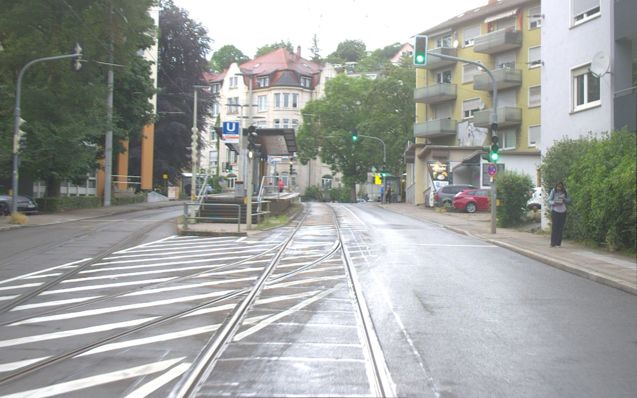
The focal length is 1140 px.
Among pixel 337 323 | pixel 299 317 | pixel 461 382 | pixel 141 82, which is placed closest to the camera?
pixel 461 382

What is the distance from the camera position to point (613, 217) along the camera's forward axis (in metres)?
25.7

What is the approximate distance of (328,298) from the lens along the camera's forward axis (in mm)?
15443

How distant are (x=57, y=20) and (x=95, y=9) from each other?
947 centimetres

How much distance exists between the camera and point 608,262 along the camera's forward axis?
75.2 feet

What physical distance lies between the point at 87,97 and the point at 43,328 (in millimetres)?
42260

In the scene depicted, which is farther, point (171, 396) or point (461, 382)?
point (461, 382)

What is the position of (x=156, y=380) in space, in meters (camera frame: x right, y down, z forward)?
(-1.23, 1.41, 8.71)

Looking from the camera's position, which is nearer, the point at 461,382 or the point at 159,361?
the point at 461,382

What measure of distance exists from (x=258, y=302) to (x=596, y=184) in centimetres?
1480

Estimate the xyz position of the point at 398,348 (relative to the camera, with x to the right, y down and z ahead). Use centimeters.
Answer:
(77, 143, 1065)

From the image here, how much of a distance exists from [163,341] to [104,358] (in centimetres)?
128

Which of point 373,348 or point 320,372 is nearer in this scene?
point 320,372

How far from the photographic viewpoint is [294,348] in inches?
413

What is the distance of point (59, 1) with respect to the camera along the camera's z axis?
174ft

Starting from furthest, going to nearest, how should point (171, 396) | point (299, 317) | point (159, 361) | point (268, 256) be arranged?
point (268, 256), point (299, 317), point (159, 361), point (171, 396)

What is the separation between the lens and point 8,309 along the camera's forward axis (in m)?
13.6

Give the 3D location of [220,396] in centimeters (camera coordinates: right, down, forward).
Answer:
(-69, 143, 812)

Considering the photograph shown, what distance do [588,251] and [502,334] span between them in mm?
15167

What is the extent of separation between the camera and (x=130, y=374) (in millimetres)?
8967

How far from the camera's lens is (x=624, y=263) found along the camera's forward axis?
2289 centimetres

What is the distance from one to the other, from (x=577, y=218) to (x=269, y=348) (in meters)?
22.5

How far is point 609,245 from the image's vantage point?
28.5 meters
